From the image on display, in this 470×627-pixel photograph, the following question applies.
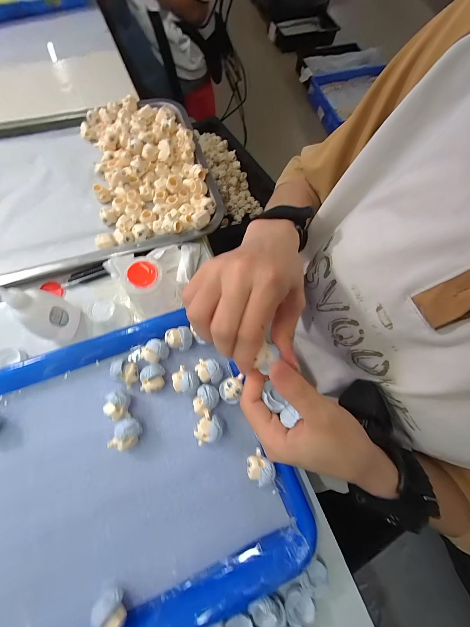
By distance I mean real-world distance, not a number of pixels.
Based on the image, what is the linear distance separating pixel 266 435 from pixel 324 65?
7.067ft

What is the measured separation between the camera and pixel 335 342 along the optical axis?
26.3 centimetres

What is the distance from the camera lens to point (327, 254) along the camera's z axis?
0.251m

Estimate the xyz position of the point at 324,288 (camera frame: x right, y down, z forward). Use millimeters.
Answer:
(88, -24, 250)

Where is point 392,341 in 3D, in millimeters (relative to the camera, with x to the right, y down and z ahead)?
(126, 23, 205)

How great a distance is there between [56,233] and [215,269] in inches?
10.58

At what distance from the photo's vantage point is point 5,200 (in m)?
0.334

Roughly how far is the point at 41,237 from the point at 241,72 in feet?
2.994

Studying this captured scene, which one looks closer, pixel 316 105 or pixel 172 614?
pixel 172 614

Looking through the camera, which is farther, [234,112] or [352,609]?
[234,112]

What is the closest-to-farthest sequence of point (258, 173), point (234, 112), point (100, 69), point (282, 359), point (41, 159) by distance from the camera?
point (282, 359) → point (41, 159) → point (100, 69) → point (258, 173) → point (234, 112)

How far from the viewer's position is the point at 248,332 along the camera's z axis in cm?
16.2

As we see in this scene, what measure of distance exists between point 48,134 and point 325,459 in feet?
1.760

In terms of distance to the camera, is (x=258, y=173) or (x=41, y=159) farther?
(x=258, y=173)

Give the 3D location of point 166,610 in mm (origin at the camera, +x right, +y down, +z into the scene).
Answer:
(-54, 233, 201)

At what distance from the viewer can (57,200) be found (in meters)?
0.343

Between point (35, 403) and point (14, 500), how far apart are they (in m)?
0.082

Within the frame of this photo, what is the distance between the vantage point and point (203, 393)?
243mm

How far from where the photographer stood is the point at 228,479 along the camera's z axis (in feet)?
0.791

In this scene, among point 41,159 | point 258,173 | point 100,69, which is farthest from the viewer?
point 258,173

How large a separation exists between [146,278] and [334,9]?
2.842 m

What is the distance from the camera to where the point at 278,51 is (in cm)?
164.2

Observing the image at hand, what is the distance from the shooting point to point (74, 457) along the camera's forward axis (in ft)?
0.793
